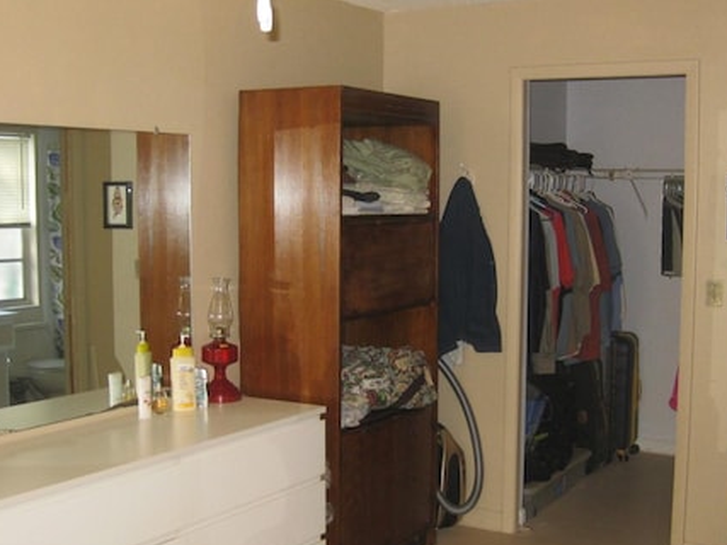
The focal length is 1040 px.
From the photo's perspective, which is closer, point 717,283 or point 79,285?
point 79,285

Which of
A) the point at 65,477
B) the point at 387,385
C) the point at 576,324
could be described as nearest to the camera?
the point at 65,477

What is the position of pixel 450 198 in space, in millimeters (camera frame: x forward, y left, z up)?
(4909, -408, 347)

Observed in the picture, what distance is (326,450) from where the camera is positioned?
3.95 m

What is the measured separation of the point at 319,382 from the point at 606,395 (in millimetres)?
2582

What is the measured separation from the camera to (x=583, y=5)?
458cm

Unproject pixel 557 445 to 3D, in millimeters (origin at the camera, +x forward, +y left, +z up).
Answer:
(5495, -1027, -914)

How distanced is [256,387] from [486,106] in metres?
1.74

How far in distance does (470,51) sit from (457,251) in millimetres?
922

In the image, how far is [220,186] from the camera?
4.04 meters

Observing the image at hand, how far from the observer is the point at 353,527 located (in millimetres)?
4133

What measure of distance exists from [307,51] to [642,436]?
330 cm

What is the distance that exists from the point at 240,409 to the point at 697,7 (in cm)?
250

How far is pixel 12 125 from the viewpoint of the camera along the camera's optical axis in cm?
325

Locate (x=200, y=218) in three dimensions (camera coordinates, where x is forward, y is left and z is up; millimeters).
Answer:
(3942, 615, 201)

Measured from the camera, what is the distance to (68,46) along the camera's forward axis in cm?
341

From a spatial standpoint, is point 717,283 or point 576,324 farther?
point 576,324

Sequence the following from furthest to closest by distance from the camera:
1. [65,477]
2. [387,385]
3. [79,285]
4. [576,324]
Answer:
[576,324]
[387,385]
[79,285]
[65,477]

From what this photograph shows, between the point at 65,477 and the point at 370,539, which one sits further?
the point at 370,539

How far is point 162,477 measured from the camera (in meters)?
3.18

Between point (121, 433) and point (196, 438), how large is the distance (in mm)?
254

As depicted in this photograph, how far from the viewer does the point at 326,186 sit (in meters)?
3.89

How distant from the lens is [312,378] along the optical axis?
156 inches
